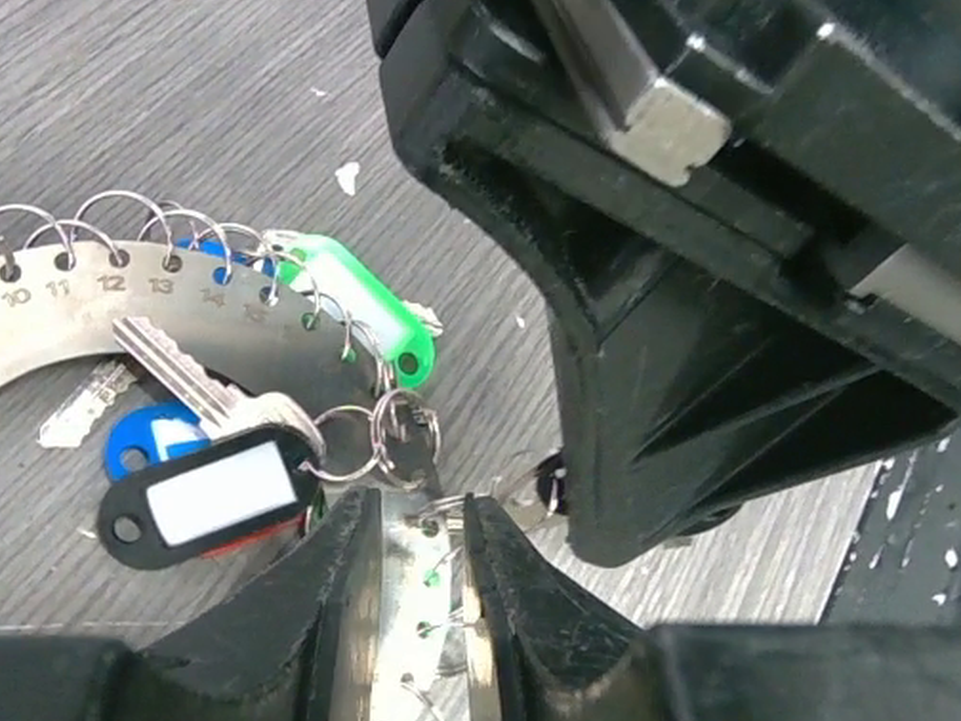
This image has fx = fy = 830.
Sweeping a ruler's edge top-to-bottom across the picture, which object does it meet first, the small silver key at pixel (x=227, y=411) or the green tag at pixel (x=334, y=267)?
Options: the green tag | the small silver key
-> the green tag
Moving sideways at a steady speed, the green tag at pixel (x=334, y=267) would exit the picture slowest by heading which way, left or right?
Options: right | left
-> right
